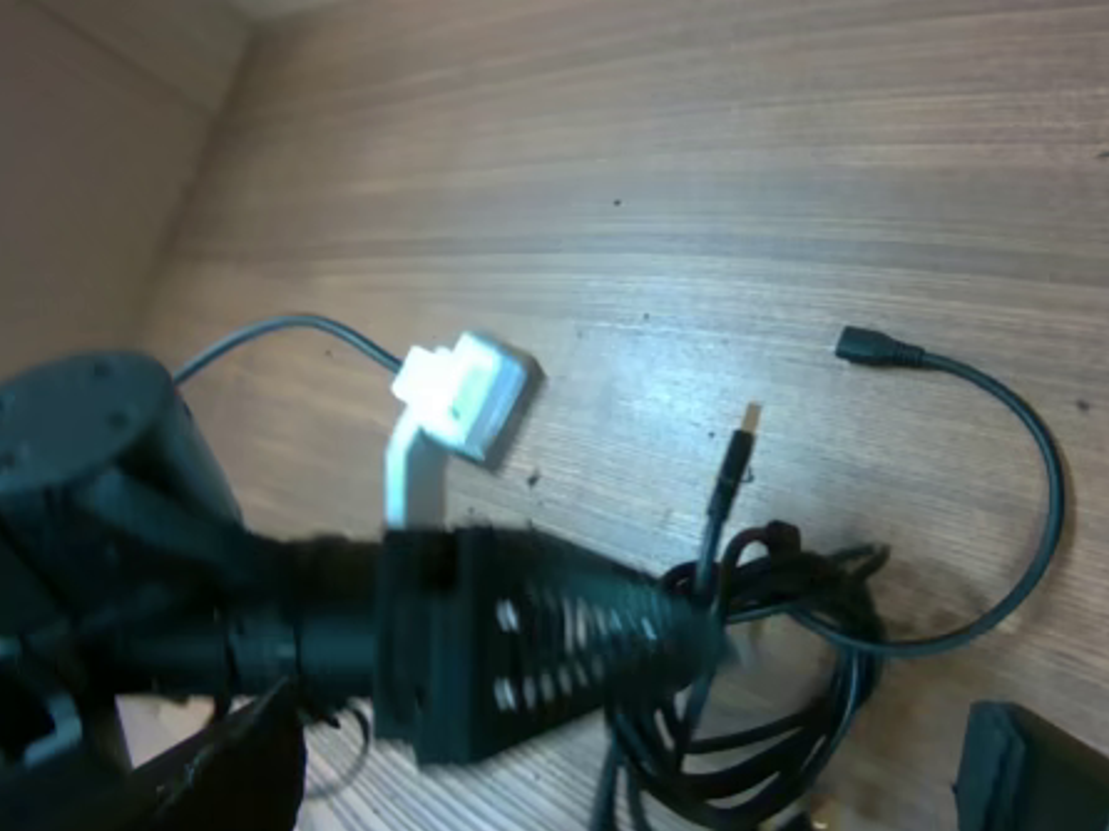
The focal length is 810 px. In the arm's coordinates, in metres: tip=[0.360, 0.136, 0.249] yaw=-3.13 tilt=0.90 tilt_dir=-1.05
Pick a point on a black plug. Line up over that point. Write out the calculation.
Black plug: pixel (864, 347)
Going straight down, the gripper lands at: (1001, 724)
Error right in the image: about -0.038 m
Error up in the image: about 0.164 m
Image right, in the arm's axes = (cos(yaw), sin(yaw)) = (cos(-3.13), sin(-3.13)) = (-1.000, -0.012)
Image up, in the arm's axes = (-sin(yaw), cos(yaw)) = (0.012, -1.000)
Move = error right * image right + error up * image up = -0.038 * (-1.000, -0.012) + 0.164 * (0.012, -1.000) = (0.040, -0.164) m
New position = tip + move = (0.360, 0.136) + (0.040, -0.164) = (0.400, -0.028) m
Distance to move = sqrt(0.040^2 + (-0.164)^2) = 0.169 m
Lined up before the move (within 0.02 m)? 0.169 >= 0.02, so no
